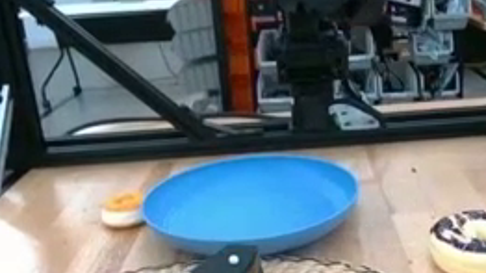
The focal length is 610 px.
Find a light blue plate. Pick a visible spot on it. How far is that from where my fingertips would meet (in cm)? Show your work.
Where the fingertips would meet: at (386, 265), depth ≈ 10.9 cm
Light blue plate: at (269, 201), depth ≈ 59.2 cm
Forward = object depth - fingertip depth = 59.2 - 10.9 = 48.3 cm
Right of the fingertips ≈ -6.8 cm
Down from the fingertips ≈ 2.0 cm
Distance = √(forward² + right² + down²) = √(48.3² + (-6.8)² + 2.0²) = 48.8 cm
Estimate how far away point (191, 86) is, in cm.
274.9
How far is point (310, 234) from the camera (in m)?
0.482
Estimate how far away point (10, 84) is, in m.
0.721
